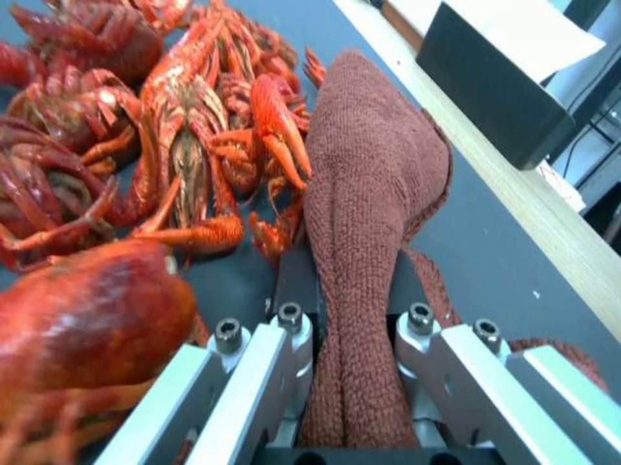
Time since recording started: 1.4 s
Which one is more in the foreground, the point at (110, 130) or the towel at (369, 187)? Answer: The towel at (369, 187).
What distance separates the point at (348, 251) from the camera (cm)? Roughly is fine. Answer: 10 cm.
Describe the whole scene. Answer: A robot gripper is positioned around a bunched-up brown towel on a dark surface. Several red, cooked-looking crustaceans with claws lie to the left. A pale wooden edge and a dark boxy object are visible on the right.
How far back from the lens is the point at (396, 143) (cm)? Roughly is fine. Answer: 14 cm.
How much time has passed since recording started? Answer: 1.4 seconds
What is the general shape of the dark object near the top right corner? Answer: Rectangular and box-like
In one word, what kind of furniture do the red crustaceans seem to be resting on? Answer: Table
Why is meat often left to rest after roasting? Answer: Resting helps the meat hold on to its juices when it is sliced.
